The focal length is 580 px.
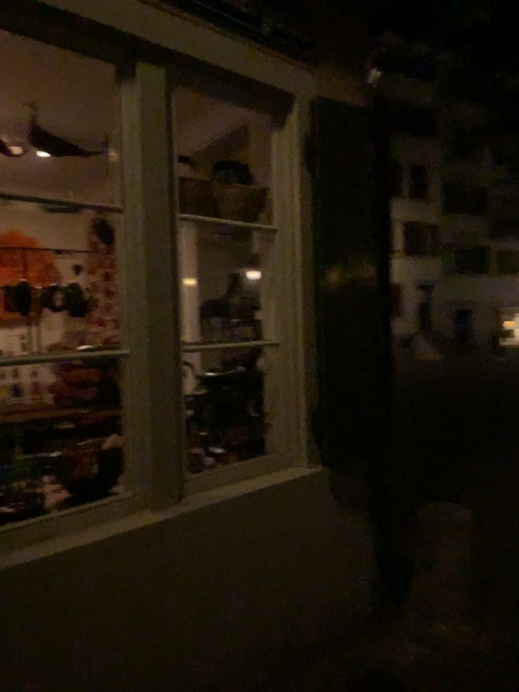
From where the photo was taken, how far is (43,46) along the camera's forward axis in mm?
2385

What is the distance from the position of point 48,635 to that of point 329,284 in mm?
1592

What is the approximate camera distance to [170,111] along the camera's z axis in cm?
200

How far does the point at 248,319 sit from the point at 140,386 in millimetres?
788

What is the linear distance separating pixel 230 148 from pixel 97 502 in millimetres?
2248

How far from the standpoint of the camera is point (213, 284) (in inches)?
140

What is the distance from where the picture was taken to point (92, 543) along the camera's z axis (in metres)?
1.71

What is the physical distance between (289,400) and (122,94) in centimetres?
132

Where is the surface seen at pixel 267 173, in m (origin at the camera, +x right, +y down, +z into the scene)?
(0.05, -0.82, 2.89)

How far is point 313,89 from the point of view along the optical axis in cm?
244

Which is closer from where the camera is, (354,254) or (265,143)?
(354,254)

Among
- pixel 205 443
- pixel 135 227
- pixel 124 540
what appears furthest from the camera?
pixel 205 443

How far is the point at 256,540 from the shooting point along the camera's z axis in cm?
219

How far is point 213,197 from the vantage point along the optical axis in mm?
2275

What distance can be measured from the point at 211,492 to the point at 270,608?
56 cm

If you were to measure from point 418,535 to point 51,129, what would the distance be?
9.27 feet

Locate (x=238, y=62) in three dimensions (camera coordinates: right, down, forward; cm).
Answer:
(-8, -103, 216)

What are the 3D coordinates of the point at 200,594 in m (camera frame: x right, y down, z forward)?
(-0.20, 0.88, 2.00)

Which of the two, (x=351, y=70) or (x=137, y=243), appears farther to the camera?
(x=351, y=70)

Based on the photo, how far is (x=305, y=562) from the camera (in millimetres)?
2389

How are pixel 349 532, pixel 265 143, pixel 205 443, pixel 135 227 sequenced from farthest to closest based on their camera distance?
pixel 265 143 → pixel 349 532 → pixel 205 443 → pixel 135 227

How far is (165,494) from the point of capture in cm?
197
